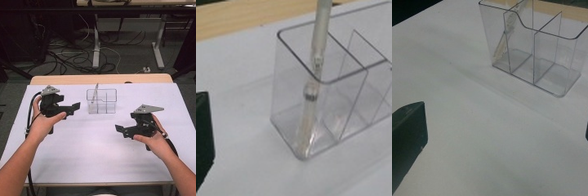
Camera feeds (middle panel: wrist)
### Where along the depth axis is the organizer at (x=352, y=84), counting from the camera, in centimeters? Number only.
21.4

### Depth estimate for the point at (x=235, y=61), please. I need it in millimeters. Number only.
348

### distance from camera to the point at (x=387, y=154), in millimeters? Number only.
284

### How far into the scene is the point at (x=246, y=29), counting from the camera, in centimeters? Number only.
38.8

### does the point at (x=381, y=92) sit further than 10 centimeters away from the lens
yes

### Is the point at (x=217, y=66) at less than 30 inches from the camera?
yes

